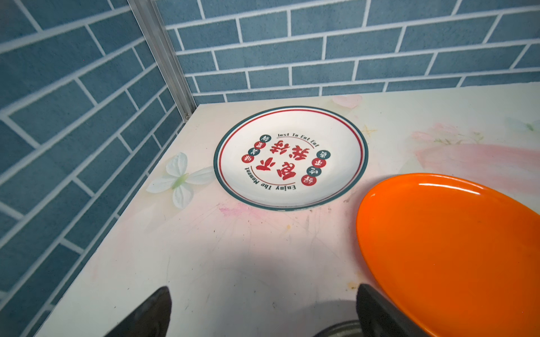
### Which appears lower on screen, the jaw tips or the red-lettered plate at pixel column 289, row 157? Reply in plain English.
In the camera image, the jaw tips appear lower than the red-lettered plate at pixel column 289, row 157.

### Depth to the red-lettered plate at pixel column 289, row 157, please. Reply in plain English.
Roughly 28 cm from the viewpoint.

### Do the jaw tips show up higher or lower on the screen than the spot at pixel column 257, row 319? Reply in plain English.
In the image, the jaw tips appear higher than the spot at pixel column 257, row 319.

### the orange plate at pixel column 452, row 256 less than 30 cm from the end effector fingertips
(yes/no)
yes

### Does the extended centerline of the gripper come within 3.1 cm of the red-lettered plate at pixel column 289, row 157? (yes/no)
no

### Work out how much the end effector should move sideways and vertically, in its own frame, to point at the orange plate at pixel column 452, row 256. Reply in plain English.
Go 16 cm right and 4 cm down.

